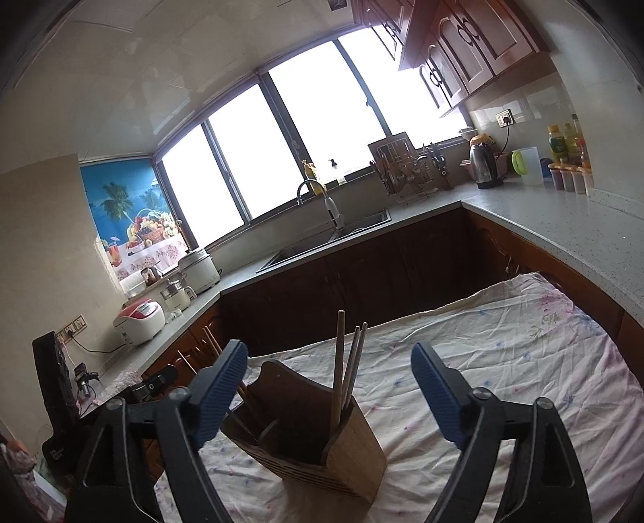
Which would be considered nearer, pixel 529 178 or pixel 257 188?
pixel 529 178

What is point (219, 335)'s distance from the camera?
4.350 ft

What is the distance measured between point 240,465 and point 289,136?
1.977 metres

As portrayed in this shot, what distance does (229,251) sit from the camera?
201.9cm

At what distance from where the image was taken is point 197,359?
111.4cm

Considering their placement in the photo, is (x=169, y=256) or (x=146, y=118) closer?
(x=146, y=118)

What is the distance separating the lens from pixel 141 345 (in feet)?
3.481

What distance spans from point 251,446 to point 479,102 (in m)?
1.810

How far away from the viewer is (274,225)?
6.022ft

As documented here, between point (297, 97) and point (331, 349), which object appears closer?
point (331, 349)

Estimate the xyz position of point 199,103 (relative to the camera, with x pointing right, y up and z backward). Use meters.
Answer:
(-1.122, 1.517, -1.563)

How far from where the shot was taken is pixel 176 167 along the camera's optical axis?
1937mm

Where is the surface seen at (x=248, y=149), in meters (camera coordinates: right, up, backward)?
(-0.654, 1.056, -1.802)

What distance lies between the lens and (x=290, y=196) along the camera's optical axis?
190.4 centimetres

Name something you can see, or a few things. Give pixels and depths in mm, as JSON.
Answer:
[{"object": "holder", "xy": [354, 454], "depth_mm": 181}]

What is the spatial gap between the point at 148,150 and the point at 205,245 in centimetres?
122.3

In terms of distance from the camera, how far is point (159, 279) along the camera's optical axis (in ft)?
5.147

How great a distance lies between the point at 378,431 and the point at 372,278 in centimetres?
97.3
